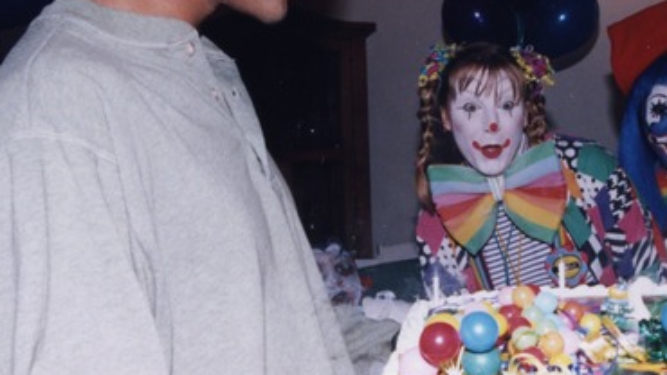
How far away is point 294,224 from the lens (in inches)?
56.0

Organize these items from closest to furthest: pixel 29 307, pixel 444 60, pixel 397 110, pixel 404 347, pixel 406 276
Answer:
pixel 29 307
pixel 404 347
pixel 444 60
pixel 406 276
pixel 397 110

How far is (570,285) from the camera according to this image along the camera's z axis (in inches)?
108

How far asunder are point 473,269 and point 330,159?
2379mm

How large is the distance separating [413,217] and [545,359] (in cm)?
410

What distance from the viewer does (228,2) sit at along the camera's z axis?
4.22 ft

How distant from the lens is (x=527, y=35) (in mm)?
4139

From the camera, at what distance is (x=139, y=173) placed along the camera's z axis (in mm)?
1092

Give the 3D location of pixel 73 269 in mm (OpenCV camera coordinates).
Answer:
(-290, 91, 975)

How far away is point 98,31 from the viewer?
116 cm

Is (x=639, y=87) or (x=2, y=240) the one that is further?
(x=639, y=87)

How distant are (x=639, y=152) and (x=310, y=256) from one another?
2.26 meters

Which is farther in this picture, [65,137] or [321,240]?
[321,240]

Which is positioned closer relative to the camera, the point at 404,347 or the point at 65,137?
the point at 65,137

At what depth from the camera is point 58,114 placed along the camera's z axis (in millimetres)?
1030

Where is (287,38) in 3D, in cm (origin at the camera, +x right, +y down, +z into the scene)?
(-26, -87, 465)

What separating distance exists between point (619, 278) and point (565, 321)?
1.38 meters

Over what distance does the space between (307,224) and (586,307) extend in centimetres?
339

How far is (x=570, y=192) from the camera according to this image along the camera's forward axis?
2.93 meters

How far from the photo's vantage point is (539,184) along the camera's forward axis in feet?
9.41

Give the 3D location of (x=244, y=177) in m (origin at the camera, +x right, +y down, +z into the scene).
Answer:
(-0.13, -0.02, 1.28)

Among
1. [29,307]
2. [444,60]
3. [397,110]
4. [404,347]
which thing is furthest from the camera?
[397,110]

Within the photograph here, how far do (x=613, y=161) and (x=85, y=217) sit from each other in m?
2.50
